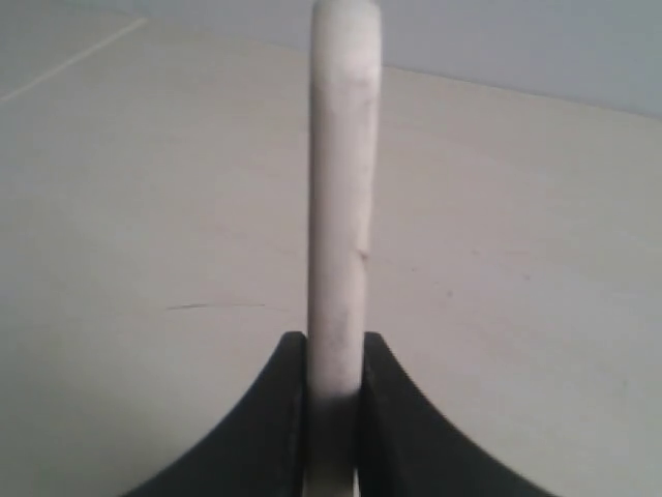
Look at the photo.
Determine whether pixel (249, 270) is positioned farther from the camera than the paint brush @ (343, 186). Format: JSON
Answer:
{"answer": true}
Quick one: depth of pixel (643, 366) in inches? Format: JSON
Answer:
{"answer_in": 11.4}
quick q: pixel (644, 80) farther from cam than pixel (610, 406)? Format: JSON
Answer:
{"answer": true}
